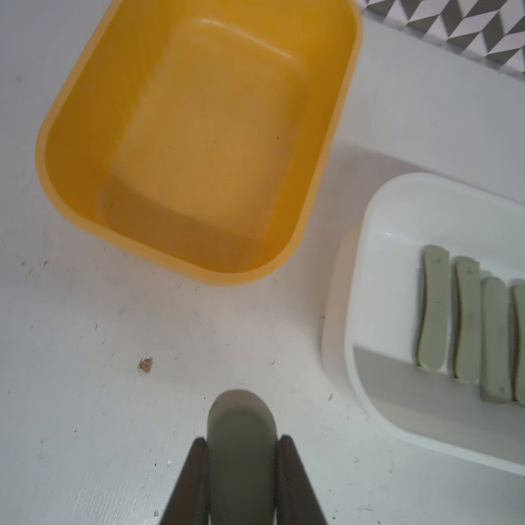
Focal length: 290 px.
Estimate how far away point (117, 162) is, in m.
0.243
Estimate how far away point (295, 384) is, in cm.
23.0
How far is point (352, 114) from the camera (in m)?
0.290
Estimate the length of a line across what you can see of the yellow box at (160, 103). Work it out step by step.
Physical size ≈ 17.3 cm
Endpoints: (69, 75), (327, 156)
Size in the image = √((327 - 69)² + (156 - 75)²) = 270 px
